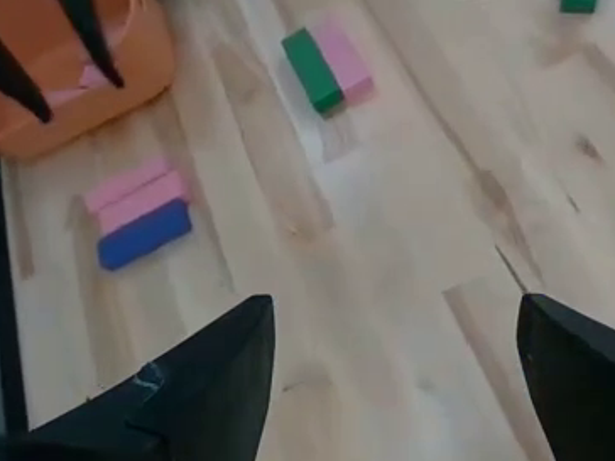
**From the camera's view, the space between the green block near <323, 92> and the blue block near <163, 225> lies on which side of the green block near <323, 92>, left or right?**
left

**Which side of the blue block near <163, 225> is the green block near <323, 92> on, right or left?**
right

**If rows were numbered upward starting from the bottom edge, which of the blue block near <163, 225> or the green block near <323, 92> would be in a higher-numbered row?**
the green block

